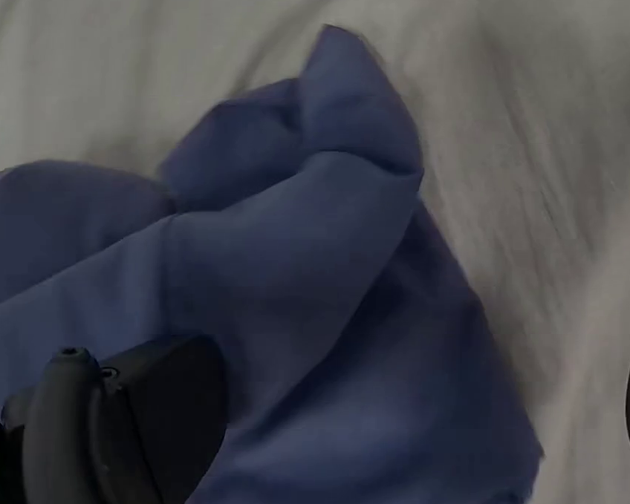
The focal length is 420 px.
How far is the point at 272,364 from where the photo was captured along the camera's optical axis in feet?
0.360

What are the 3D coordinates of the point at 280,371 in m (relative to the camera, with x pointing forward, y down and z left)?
(0.111, 0.031, 0.010)

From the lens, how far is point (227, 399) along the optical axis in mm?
110

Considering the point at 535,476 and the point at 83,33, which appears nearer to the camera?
the point at 535,476

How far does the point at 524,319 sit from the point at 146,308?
106 mm

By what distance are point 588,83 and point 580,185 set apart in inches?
1.42

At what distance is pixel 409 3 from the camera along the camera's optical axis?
5.29 inches

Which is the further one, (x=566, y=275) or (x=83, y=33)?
(x=83, y=33)

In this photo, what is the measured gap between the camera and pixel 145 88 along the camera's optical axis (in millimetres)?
189

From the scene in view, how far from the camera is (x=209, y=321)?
10.8 cm

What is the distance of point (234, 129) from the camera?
5.69 inches

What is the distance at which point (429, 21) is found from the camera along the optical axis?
0.132 meters

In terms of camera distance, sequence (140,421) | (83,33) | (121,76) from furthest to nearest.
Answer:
(83,33) > (121,76) > (140,421)

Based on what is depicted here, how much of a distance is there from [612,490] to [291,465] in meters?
0.101

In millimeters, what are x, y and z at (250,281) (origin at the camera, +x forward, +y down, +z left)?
(107, 8, 16)

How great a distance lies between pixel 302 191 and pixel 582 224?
0.084 m

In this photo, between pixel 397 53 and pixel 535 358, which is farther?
pixel 397 53

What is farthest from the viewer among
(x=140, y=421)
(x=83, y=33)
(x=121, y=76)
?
(x=83, y=33)

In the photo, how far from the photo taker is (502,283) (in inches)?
4.73

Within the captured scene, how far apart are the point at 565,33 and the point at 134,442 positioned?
0.167 meters

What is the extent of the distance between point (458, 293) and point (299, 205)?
0.055 meters

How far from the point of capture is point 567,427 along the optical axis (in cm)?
11.0

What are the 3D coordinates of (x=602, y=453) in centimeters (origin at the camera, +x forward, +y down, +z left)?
(10.6, 7.1, -8.3)
